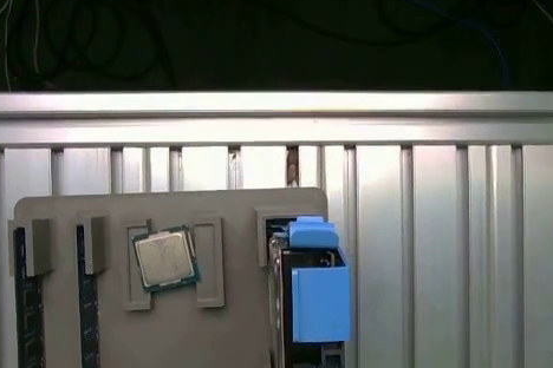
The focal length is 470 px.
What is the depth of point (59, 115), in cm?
31.4
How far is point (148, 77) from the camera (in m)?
1.13
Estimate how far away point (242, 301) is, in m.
0.31
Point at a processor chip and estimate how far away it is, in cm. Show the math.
Position in the image: (164, 253)
Edge pixels: (160, 231), (172, 287)
Size in the image = √((172 - 160)² + (287 - 231)²) = 57 px
Real size ≈ 3.7 cm
Depth = focal length · real size / size in the image = 470 · 3.7 / 57 = 30.5 cm
